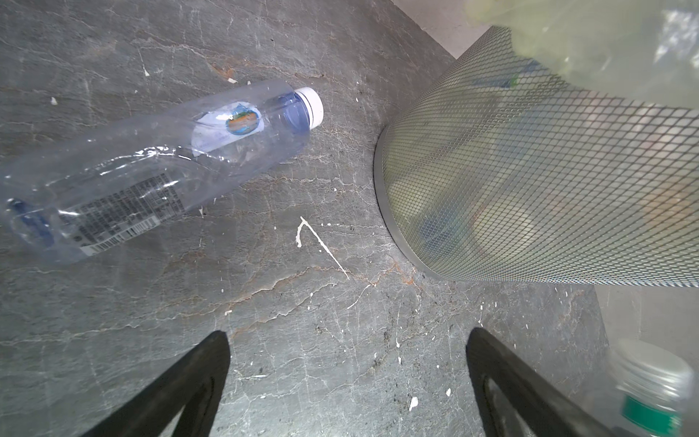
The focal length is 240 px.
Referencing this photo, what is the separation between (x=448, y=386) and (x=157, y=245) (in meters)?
0.295

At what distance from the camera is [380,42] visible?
35.1cm

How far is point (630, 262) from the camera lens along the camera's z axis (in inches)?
6.11

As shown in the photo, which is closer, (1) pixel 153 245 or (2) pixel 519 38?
(2) pixel 519 38

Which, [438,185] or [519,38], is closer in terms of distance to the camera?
[519,38]

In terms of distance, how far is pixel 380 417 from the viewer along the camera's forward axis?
211 mm

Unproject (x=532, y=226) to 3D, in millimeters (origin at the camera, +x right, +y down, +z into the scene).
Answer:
(133, 13, 178)

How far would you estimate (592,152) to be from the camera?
13.6cm

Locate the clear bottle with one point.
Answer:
(151, 166)

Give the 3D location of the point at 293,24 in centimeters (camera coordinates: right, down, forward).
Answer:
(-6.1, -18.9, 27.0)

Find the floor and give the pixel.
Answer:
[303,341]

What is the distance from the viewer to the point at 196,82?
0.197 metres

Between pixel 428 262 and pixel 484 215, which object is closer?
pixel 484 215

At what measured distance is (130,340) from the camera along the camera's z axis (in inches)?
5.56

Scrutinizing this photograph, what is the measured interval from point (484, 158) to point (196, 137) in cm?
19.2

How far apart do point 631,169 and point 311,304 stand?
21.6 cm

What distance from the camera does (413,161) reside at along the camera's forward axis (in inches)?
9.18

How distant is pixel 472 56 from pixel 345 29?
0.187m

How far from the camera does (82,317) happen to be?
5.26 inches
